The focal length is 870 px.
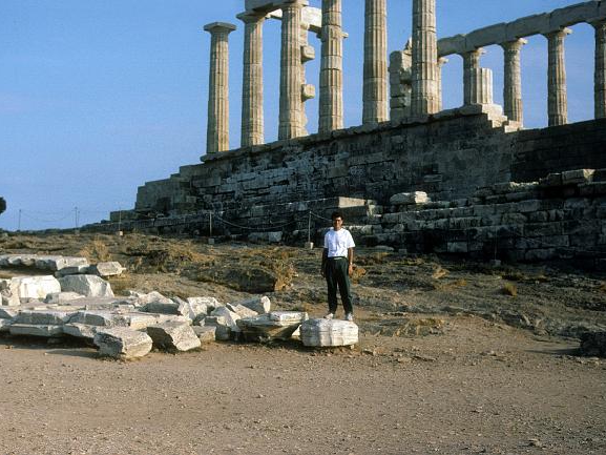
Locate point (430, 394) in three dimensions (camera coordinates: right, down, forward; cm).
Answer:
(128, 168, 881)

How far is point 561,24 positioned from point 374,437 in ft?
93.8

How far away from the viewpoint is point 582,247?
1689 centimetres

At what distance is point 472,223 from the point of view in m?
18.7

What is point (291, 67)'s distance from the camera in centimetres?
3237

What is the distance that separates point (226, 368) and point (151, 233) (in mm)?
19704

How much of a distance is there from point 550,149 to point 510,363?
12496 mm

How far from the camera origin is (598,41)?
104 ft

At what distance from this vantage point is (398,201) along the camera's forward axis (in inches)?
848

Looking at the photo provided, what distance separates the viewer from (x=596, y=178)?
56.6 feet

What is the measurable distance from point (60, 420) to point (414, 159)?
18.9 meters

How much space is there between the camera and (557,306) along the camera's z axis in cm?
1456

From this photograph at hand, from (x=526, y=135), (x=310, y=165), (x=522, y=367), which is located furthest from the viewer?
(x=310, y=165)

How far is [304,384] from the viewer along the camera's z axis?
369 inches

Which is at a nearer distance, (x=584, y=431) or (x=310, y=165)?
(x=584, y=431)

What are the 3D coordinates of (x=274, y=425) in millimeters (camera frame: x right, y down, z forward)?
(-246, 1712, 7585)

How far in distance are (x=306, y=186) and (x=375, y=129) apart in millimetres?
3399

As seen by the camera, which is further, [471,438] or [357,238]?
[357,238]

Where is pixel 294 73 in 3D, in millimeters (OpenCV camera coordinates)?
(-312, -5726, 32436)

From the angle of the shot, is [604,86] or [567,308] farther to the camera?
[604,86]

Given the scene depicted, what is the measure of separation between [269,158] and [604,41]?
42.0ft

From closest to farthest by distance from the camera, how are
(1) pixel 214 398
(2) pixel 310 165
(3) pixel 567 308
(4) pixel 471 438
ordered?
1. (4) pixel 471 438
2. (1) pixel 214 398
3. (3) pixel 567 308
4. (2) pixel 310 165

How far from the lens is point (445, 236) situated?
753 inches
